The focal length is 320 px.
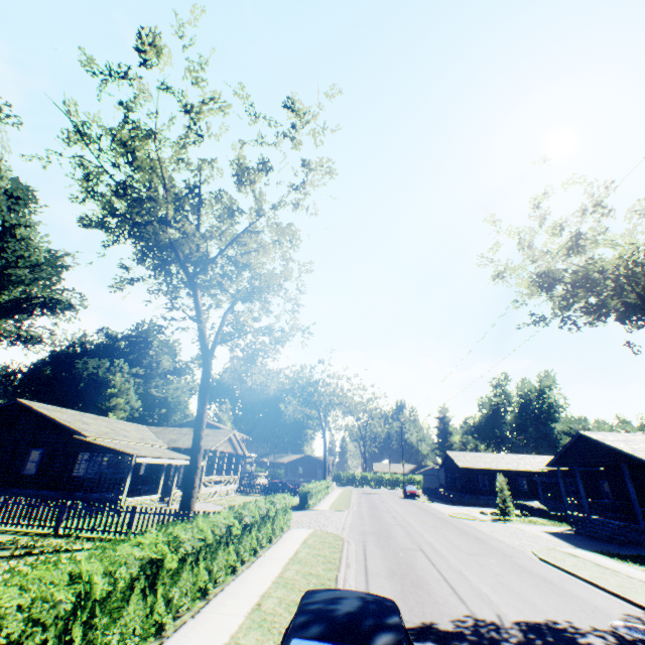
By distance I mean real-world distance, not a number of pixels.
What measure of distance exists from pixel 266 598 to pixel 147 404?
65120mm

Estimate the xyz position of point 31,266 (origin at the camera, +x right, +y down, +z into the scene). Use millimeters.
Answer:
(-38683, -7442, 42906)

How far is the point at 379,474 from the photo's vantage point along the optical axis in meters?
73.8

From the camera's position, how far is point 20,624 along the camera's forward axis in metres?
3.53

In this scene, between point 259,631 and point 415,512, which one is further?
point 415,512

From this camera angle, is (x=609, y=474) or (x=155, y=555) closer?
(x=155, y=555)

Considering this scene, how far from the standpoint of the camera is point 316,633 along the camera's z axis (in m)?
3.65

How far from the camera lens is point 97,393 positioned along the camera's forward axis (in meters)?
55.2

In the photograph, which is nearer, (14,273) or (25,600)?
(25,600)

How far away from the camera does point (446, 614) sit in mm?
8344

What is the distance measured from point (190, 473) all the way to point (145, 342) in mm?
58721

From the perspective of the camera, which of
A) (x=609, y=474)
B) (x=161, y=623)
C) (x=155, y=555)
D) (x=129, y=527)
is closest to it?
(x=155, y=555)

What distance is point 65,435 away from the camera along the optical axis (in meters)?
22.2

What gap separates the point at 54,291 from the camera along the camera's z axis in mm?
44500

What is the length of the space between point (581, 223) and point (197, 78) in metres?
21.1

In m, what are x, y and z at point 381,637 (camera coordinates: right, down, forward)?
(0.66, 3.55, 3.64)

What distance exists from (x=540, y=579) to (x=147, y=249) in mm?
23975

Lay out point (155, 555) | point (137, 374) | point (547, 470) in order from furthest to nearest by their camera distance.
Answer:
point (137, 374), point (547, 470), point (155, 555)

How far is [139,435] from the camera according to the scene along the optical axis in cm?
2930

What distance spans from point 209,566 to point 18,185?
45.6 meters

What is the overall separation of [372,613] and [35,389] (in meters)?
69.7

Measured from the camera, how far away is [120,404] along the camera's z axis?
166ft

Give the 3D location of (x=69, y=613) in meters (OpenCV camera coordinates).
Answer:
(-3.43, 3.93, 4.36)
